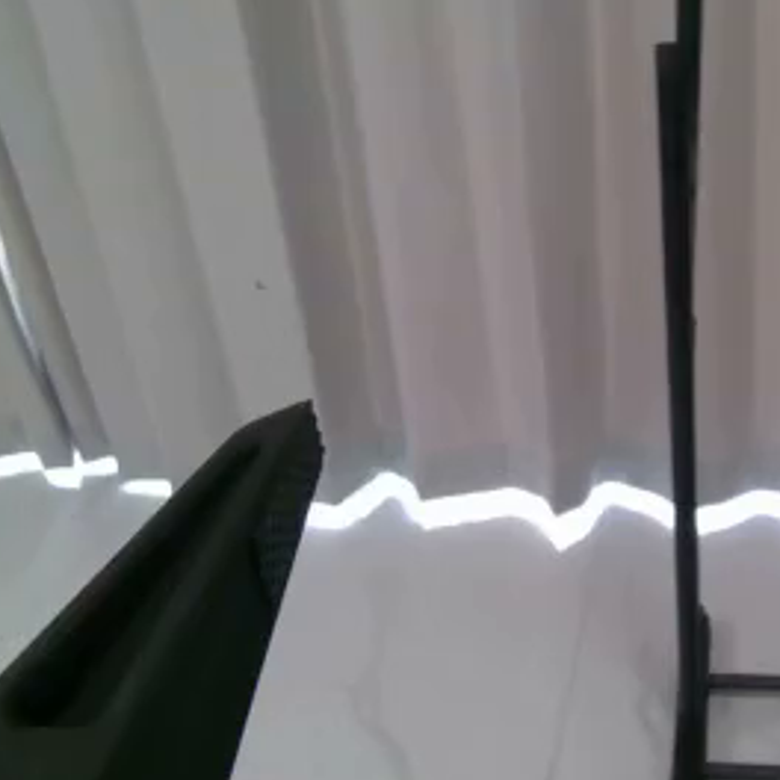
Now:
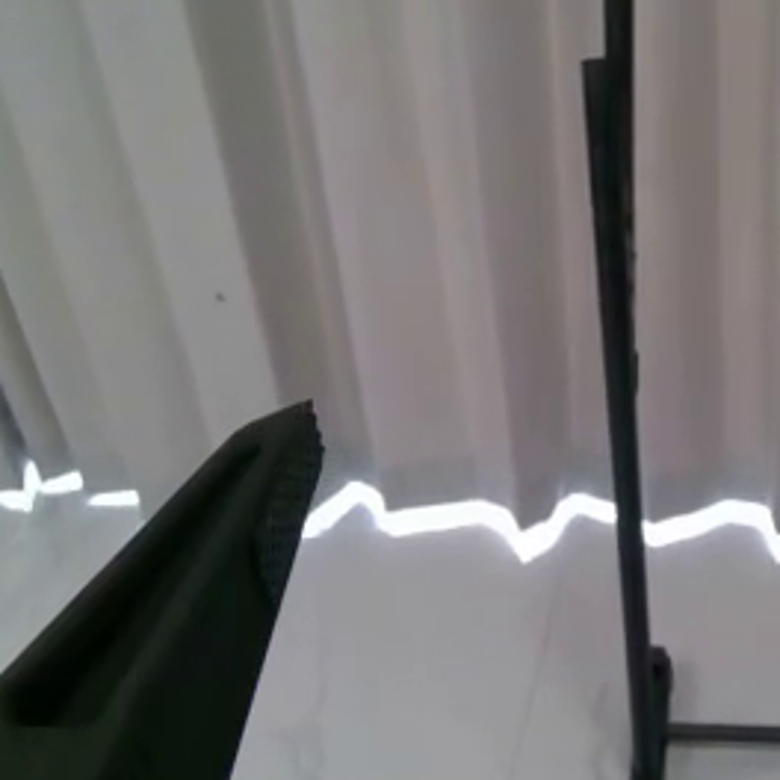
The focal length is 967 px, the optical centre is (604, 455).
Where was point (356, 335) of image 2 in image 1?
[400, 316]
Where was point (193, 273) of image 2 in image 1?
[245, 256]
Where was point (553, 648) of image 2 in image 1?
[595, 610]
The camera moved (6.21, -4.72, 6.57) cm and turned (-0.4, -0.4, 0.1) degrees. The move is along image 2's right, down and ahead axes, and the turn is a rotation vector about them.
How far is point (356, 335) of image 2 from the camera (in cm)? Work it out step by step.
Match in image 1: (400, 316)
Lens distortion: small
Without the rotation = (400, 316) rotated by (0.4, 0.4, -0.1) degrees = (407, 310)
Disparity in x = 407 − 356 = 51 px
Pixels from centre = 407 − 604 = -197 px
Depth = (focal length × move right − pixels from centre × move ahead) ÷ disparity = (967 × 6.21 − (-197) × 6.57) ÷ 51 = (6005.07 − (-1294.29)) ÷ 51 = 7299.36 ÷ 51 = 143.1 cm
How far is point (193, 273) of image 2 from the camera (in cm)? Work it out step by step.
Match in image 1: (245, 256)
Lens distortion: small
Without the rotation = (245, 256) rotated by (0.4, 0.4, -0.1) degrees = (252, 250)
Disparity in x = 252 − 193 = 59 px
Pixels from centre = 252 − 604 = -352 px
Depth = (focal length × move right − pixels from centre × move ahead) ÷ disparity = (967 × 6.21 − (-352) × 6.57) ÷ 59 = (6005.07 − (-2312.64)) ÷ 59 = 8317.71 ÷ 59 = 141.0 cm
